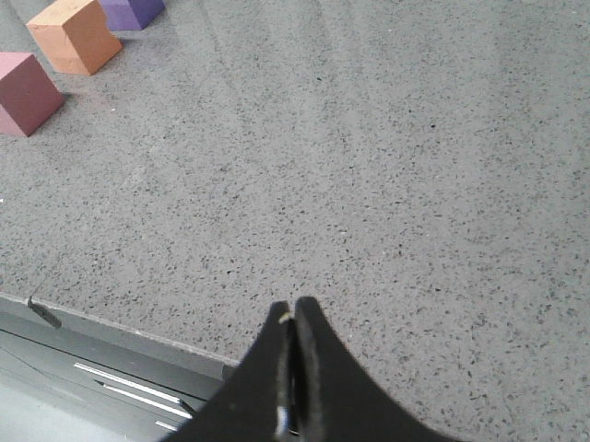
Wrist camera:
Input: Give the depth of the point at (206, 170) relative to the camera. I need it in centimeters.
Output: Close to 37.5 centimeters.
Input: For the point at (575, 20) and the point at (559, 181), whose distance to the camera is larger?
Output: The more distant is the point at (575, 20).
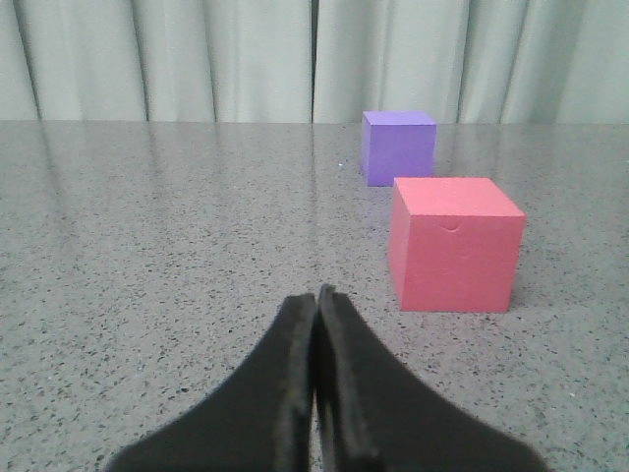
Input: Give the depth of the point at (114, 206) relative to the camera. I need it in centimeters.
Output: Close to 41.2 centimeters.
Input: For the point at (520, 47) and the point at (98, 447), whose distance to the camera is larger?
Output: The more distant is the point at (520, 47).
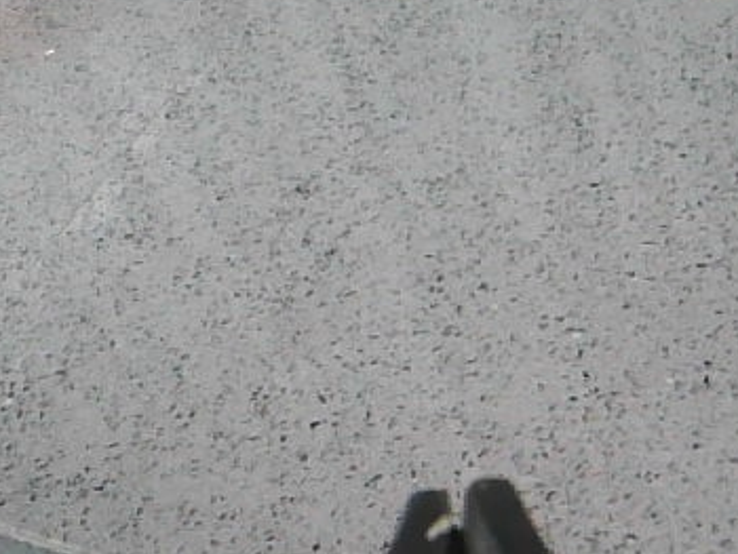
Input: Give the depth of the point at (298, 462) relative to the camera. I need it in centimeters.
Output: Close to 29.5 centimeters.
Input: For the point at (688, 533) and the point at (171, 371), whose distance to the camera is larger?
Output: The more distant is the point at (171, 371).
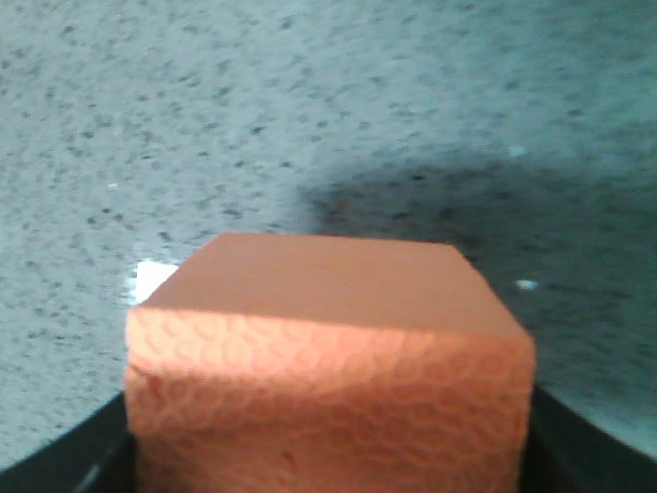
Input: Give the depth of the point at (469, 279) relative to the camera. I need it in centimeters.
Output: Close to 10.1 centimeters.
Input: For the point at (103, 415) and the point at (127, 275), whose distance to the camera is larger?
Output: The more distant is the point at (127, 275).
